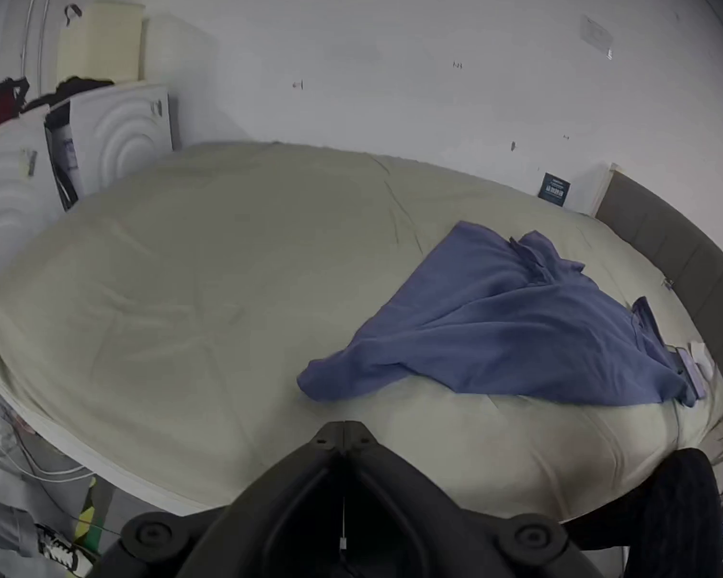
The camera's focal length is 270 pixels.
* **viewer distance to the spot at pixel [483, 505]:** 0.16 metres
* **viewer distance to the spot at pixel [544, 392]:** 0.25 metres
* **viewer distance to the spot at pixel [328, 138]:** 1.10 metres
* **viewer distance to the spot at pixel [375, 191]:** 0.68 metres
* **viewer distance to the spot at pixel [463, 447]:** 0.21 metres
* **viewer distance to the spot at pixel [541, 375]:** 0.26 metres
